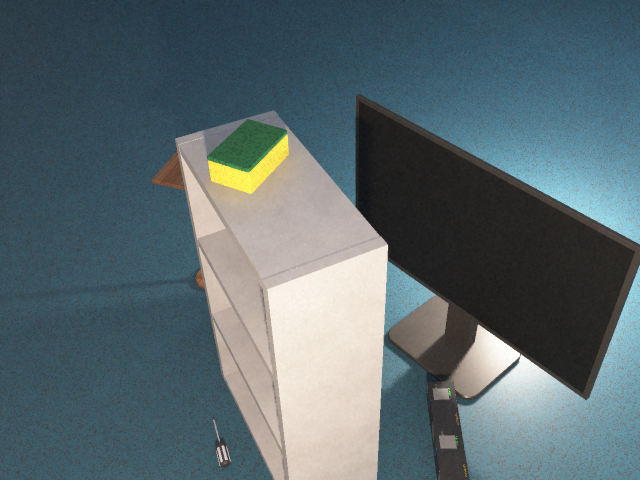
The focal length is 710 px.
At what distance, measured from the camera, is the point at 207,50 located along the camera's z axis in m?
2.331

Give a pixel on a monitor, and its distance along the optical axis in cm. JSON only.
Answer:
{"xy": [488, 260], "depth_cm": 119.1}

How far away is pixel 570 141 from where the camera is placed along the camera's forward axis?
1.895 meters

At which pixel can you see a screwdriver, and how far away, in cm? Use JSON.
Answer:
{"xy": [222, 451], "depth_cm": 122.2}

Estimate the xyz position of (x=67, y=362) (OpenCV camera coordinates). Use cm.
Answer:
(-49.4, 24.0, 139.7)

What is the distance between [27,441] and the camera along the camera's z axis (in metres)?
1.269

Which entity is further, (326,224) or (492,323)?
(492,323)

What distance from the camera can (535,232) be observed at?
3.534 ft

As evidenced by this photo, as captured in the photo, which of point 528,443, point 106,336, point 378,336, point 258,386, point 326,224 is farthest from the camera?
point 106,336

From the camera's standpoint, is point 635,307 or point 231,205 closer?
point 231,205

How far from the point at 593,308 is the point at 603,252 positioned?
4.21 inches

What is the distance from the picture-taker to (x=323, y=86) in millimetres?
2142

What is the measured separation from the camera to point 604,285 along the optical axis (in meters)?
1.023

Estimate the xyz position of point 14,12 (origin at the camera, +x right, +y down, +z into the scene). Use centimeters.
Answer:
(-110.7, -82.4, 258.9)

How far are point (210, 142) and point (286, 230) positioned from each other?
218mm

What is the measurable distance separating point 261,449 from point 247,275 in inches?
14.07

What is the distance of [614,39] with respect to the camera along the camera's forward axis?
230.5cm

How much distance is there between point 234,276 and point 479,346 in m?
0.573

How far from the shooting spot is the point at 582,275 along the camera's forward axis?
104.6 cm
